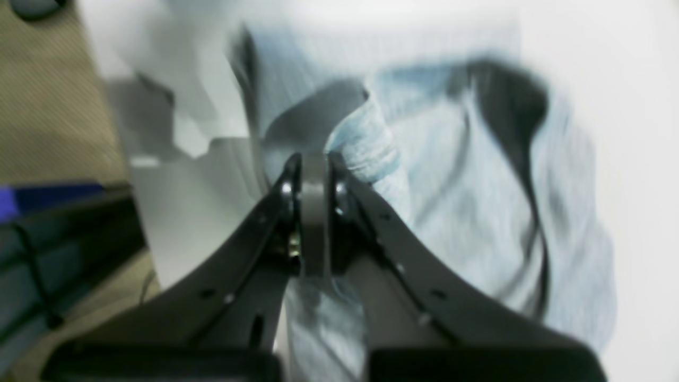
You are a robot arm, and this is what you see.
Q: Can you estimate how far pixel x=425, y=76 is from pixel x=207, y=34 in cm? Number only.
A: 10.9
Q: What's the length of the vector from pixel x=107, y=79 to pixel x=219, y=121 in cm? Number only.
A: 5.1
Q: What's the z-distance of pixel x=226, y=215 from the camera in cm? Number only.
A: 15.1
